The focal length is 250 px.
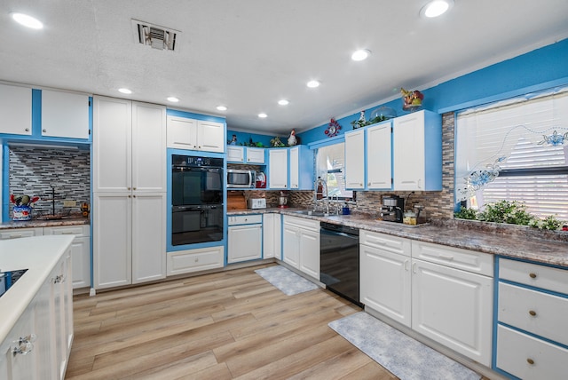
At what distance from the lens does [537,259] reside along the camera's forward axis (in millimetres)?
1426

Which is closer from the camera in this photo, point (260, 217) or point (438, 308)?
point (438, 308)

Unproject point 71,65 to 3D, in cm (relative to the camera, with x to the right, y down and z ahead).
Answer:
(-196, -115, 230)

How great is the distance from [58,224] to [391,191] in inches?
152

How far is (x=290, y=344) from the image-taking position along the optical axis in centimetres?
207

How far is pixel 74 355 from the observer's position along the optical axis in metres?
1.92

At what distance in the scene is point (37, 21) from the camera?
5.59 feet

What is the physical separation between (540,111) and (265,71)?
233cm

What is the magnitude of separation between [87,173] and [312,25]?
343 cm

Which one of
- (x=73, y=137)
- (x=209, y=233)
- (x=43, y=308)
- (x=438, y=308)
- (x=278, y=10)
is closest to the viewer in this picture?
(x=43, y=308)

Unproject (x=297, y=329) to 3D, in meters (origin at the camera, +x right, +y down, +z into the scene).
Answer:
(0.13, 1.28, 2.29)

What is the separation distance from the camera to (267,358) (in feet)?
6.27

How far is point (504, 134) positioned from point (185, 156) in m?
3.58

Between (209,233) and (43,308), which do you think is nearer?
(43,308)

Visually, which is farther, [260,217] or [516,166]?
[260,217]

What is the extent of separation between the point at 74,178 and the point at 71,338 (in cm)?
221

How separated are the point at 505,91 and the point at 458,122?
43 centimetres

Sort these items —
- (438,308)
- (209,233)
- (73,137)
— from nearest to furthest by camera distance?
(438,308), (73,137), (209,233)

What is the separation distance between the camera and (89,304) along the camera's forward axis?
276 centimetres

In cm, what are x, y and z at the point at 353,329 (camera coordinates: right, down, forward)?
(63, 127, 226)

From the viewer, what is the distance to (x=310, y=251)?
11.0 feet

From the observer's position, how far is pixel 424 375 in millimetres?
1709

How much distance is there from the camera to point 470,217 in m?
2.35
